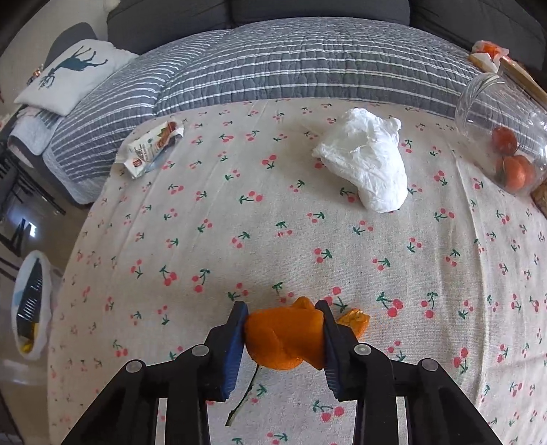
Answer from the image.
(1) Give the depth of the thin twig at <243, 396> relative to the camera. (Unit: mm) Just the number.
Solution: 105
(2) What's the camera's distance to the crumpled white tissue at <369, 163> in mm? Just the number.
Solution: 144
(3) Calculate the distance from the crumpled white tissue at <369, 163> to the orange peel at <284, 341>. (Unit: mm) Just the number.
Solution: 124
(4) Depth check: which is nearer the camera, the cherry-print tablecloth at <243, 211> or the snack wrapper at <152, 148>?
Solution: cherry-print tablecloth
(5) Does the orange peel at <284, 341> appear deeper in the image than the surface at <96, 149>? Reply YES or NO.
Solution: NO
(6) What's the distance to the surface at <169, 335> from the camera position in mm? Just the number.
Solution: 131
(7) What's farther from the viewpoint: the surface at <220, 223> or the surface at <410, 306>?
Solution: surface at <220, 223>
